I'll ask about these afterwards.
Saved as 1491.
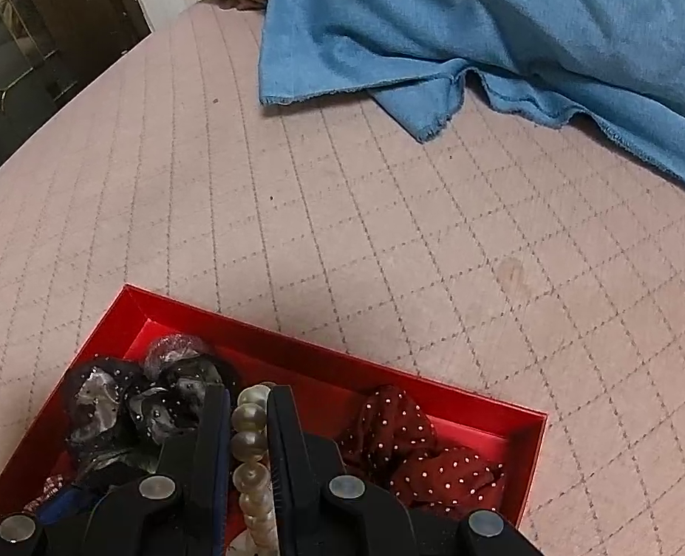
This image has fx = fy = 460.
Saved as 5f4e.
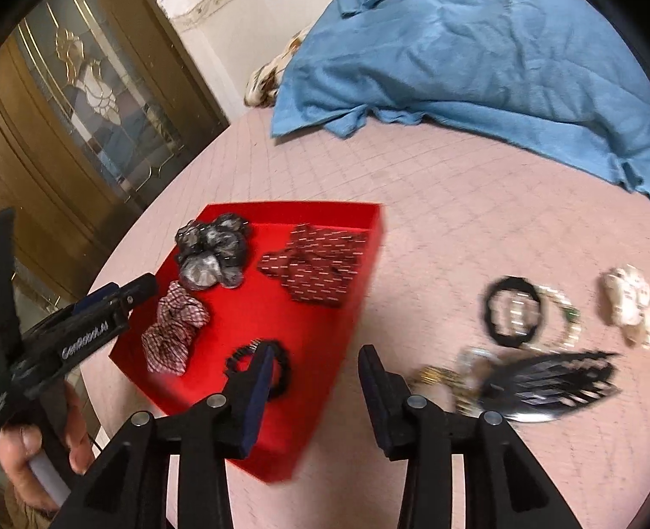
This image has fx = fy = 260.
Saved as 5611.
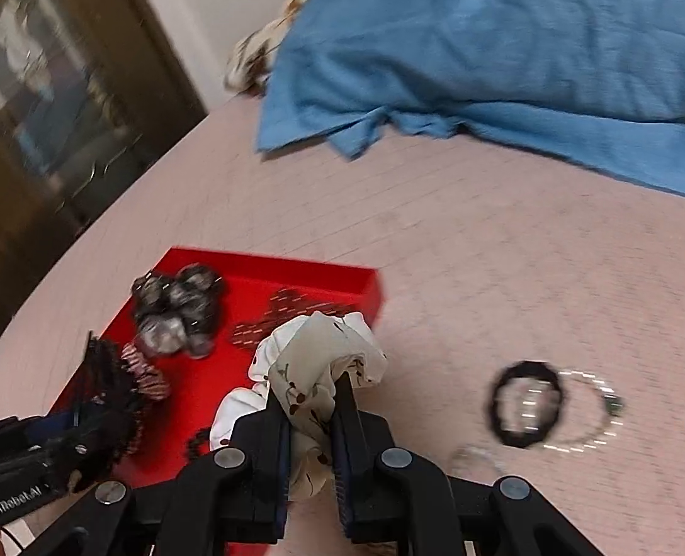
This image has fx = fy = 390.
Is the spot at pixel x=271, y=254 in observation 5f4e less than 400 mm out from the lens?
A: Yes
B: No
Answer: A
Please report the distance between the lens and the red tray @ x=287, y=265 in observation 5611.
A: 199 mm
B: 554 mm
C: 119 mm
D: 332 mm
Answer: D
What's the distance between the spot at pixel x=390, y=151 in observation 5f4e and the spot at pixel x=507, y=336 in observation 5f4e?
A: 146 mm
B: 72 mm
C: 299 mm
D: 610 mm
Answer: C
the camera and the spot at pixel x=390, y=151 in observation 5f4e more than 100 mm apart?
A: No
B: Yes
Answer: B
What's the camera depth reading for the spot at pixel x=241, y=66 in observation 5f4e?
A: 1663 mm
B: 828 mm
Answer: B
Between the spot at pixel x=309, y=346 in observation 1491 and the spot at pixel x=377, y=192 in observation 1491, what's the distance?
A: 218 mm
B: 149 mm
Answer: B
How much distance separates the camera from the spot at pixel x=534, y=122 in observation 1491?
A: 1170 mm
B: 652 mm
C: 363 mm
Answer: C
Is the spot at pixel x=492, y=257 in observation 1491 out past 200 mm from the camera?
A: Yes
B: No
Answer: A
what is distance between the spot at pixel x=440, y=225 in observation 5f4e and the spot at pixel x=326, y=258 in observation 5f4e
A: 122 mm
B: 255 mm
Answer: A
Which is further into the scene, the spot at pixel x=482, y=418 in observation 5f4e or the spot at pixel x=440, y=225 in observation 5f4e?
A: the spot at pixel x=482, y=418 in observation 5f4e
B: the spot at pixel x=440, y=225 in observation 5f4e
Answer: B
